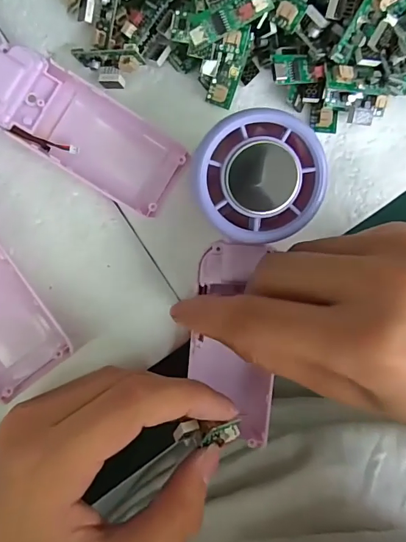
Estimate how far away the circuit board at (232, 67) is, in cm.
21.9
